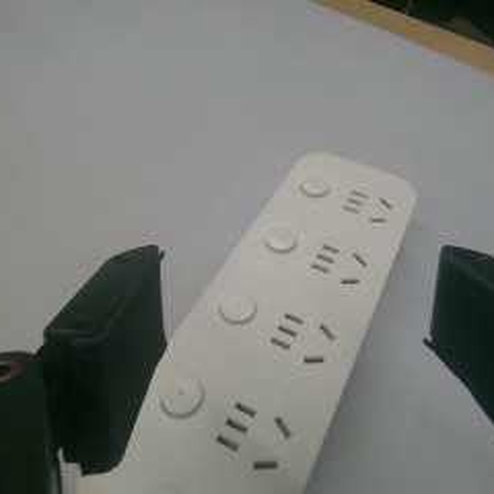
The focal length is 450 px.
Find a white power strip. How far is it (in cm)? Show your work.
Location: (254, 371)
Endpoints: (196, 307), (338, 398)
Size in pixels = √((338 − 196)² + (398 − 307)²) = 169 px
Real size ≈ 6.5 cm
Depth = focal length × real size / size in pixels = 450 × 6.5 / 169 = 17.3 cm
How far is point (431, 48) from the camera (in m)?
0.422
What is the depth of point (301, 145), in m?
0.312
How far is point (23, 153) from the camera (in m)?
0.291
